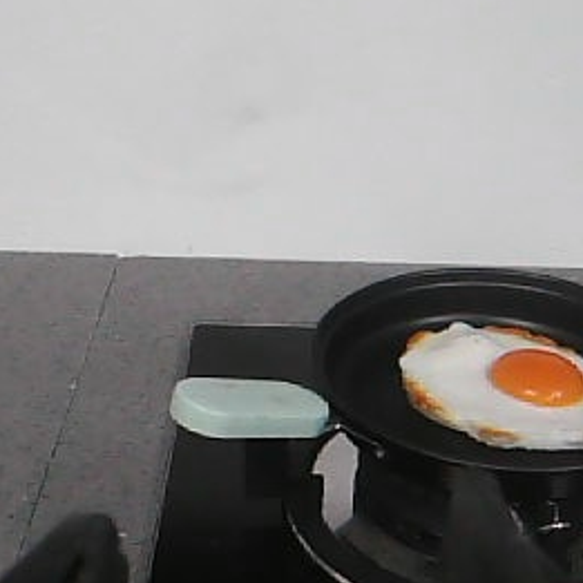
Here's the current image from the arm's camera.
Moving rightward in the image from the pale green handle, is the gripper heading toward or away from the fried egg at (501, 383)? toward
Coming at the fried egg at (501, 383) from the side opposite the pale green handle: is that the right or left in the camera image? right
